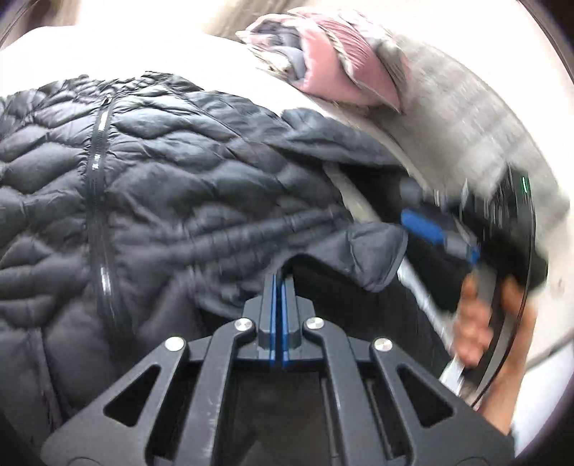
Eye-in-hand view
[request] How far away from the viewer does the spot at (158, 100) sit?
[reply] approximately 24.9 cm
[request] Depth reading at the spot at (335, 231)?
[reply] approximately 23.9 cm
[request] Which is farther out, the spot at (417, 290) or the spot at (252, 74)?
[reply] the spot at (252, 74)
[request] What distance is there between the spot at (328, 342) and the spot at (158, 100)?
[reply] approximately 34.5 cm
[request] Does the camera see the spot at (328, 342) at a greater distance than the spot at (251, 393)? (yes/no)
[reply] no
